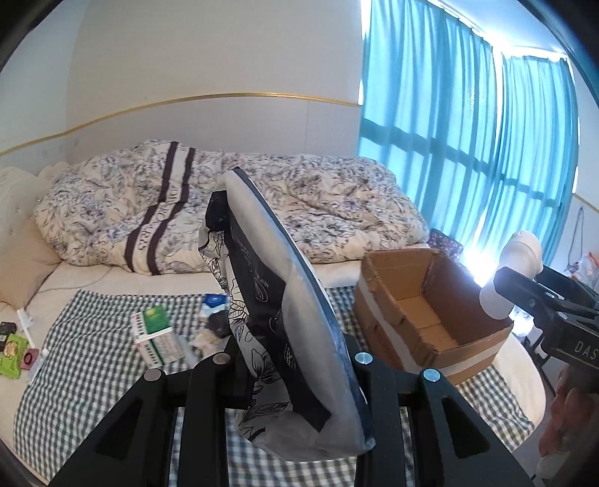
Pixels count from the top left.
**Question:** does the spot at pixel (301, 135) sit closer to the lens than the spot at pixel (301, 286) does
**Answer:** nope

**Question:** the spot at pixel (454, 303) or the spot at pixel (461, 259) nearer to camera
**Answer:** the spot at pixel (454, 303)

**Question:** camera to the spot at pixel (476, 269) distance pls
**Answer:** 168.2 centimeters

